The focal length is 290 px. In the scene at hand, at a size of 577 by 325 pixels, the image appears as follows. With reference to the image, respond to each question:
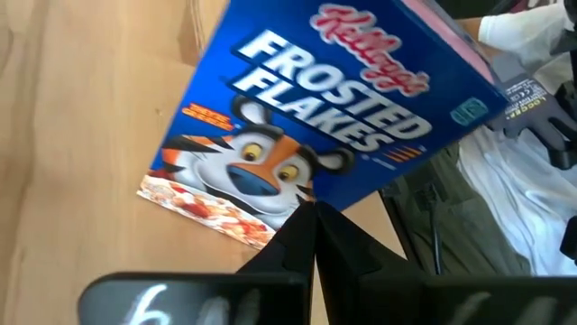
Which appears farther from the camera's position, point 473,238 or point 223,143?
point 473,238

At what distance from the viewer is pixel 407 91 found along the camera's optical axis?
7.8 centimetres

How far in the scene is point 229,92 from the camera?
82mm

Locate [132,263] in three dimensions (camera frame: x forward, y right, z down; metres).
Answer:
(0.114, -0.062, 0.039)

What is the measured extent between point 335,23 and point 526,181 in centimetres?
63.5

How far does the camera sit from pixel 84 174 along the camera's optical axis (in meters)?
0.122

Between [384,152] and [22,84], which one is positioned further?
[22,84]

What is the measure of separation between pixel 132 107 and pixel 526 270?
2.259 feet

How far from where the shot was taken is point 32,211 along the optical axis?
0.345 ft

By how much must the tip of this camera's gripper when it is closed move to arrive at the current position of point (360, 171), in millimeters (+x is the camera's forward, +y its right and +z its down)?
(-8, 14, -17)

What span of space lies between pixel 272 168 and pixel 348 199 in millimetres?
32

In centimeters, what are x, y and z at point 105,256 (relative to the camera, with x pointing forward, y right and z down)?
(11.0, -7.1, 3.5)

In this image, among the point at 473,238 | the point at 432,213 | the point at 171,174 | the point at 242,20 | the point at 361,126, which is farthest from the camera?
the point at 473,238

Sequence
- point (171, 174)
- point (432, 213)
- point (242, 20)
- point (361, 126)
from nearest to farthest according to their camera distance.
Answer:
point (242, 20) → point (361, 126) → point (171, 174) → point (432, 213)

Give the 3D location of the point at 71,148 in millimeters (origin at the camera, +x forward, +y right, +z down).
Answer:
(124, -94, -7)

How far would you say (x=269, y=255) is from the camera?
0.065m

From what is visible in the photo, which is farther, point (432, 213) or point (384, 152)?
point (432, 213)

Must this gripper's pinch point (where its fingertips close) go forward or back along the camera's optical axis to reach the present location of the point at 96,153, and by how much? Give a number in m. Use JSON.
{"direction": "forward", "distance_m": 0.019}

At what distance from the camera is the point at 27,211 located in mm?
104

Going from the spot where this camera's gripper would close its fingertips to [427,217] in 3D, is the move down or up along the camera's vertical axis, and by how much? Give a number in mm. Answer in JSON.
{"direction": "down", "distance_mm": 22}

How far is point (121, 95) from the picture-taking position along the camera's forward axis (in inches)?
5.97

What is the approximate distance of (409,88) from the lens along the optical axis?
0.078m

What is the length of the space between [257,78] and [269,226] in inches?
2.86

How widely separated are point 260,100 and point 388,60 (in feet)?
0.117

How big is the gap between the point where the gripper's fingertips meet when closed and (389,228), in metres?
0.132

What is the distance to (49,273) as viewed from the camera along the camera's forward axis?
9.9cm

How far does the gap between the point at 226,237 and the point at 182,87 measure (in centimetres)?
9.7
